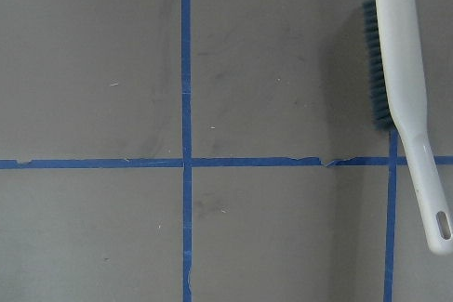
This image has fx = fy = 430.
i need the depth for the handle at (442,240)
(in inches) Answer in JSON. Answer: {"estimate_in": 16.4}
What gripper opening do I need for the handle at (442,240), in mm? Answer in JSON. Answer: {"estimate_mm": 25}
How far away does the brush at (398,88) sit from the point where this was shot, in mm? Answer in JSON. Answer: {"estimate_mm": 436}
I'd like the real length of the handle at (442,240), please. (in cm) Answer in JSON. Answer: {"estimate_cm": 12.1}
